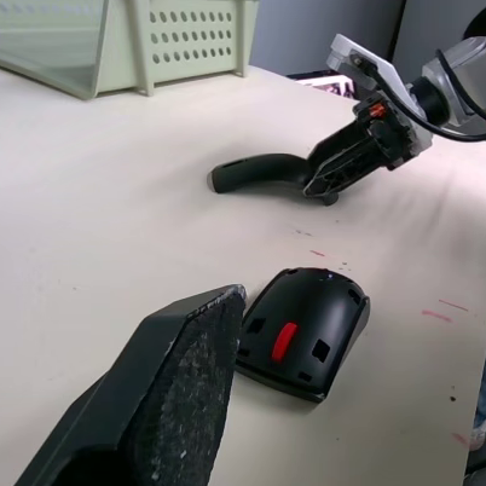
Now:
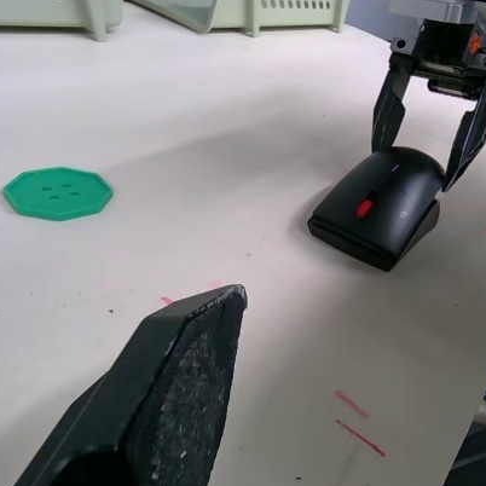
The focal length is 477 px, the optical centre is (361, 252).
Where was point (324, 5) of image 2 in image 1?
[224, 51]
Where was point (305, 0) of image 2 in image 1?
[202, 49]
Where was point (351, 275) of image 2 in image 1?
[281, 418]
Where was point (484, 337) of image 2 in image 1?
[439, 472]
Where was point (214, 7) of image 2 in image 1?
[98, 69]
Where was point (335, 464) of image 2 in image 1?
out of view
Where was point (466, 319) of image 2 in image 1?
[416, 450]
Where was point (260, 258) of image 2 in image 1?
hidden
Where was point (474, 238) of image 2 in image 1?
[412, 329]
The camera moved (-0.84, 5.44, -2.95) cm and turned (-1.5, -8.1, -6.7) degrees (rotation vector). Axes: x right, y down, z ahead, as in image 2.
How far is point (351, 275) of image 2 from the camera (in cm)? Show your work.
Match in image 1: (281, 418)
Lens distortion: small
Without the rotation = (281, 418) rotated by (1.5, 8.1, 6.7) degrees = (332, 395)
Disparity in y = 395 - 275 = 120 px
Pixels from centre = 395 - 252 = 143 px
Depth = (focal length * move down - pixels from centre * move ahead) / disparity = (477 * 5.44 - 143 * (-2.95)) / 120 = (2594.88 - (-421.85)) / 120 = 3016.73 / 120 = 25.1 cm
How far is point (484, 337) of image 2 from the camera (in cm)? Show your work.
Match in image 1: (439, 472)
Lens distortion: small
Without the rotation = (439, 472) rotated by (1.5, 8.1, 6.7) degrees = (482, 475)
Disparity in y = 475 - 337 = 138 px
Pixels from centre = 475 - 252 = 223 px
Depth = (focal length * move down - pixels from centre * move ahead) / disparity = (477 * 5.44 - 223 * (-2.95)) / 138 = (2594.88 - (-657.85)) / 138 = 3252.73 / 138 = 23.6 cm
